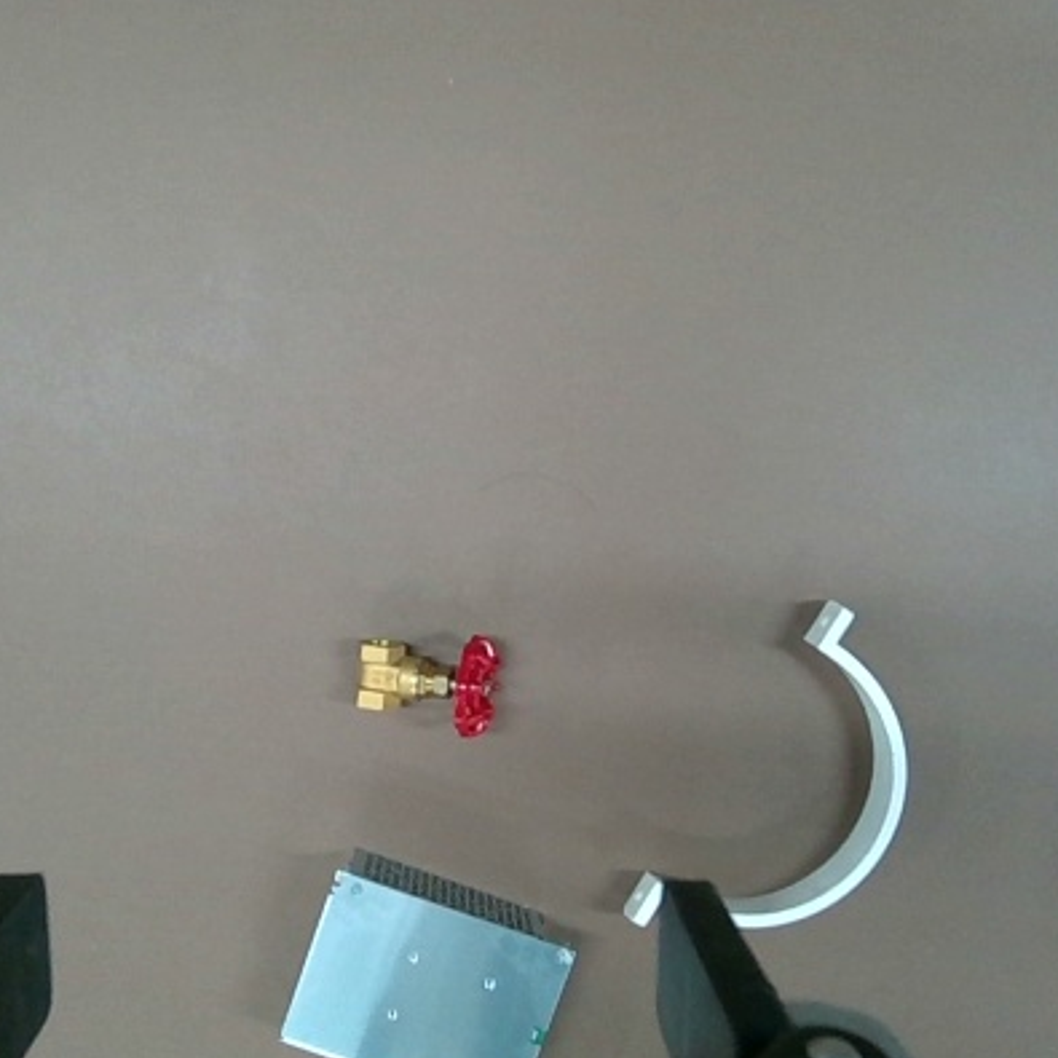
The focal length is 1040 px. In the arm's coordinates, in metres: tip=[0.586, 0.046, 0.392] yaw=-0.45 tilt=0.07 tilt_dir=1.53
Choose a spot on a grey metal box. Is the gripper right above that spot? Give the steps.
Grey metal box: pixel (429, 987)
Where the gripper would land: (421, 641)
Error right in the image ≈ 0.003 m
Error up in the image ≈ -0.175 m
Image right, in the arm's axes = (cos(yaw), sin(yaw)) = (cos(-0.45), sin(-0.45)) = (0.900, -0.435)
Image up, in the arm's axes = (-sin(yaw), cos(yaw)) = (0.435, 0.900)
Move = error right · image right + error up · image up = 0.003 · (0.900, -0.435) + (-0.175) · (0.435, 0.900) = (-0.073, -0.159) m
Goal = tip + move = (0.586, 0.046) + (-0.073, -0.159) = (0.513, -0.113) m
Distance to move = √((-0.073)² + (-0.159)²) = 0.175 m
Lined up (within 0.02 m)? 0.175 ≥ 0.02, so no
